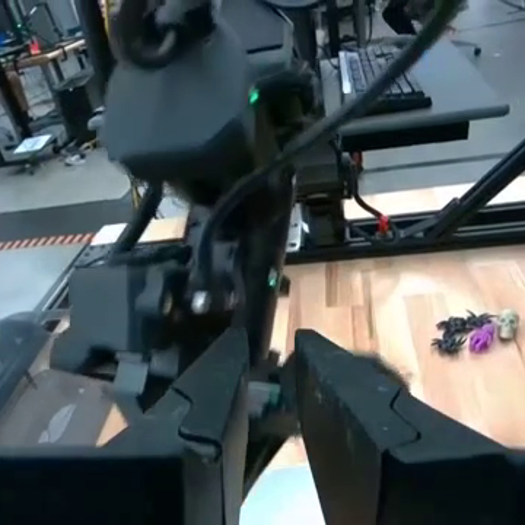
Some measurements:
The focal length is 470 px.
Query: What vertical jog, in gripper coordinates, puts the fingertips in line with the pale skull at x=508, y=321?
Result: 151 mm down
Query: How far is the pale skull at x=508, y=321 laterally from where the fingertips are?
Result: 262 mm to the right
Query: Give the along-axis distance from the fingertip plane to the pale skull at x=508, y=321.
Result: around 318 mm
